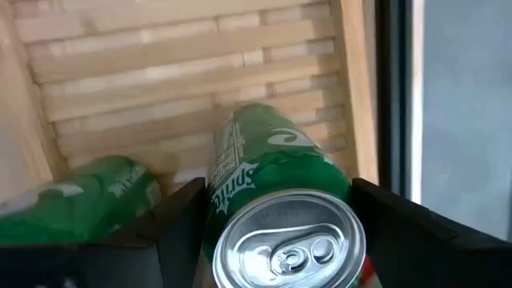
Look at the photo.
<question>What about the green can at 275,192, within 0.07 metres of the jaw tips?</question>
<answer>yep</answer>
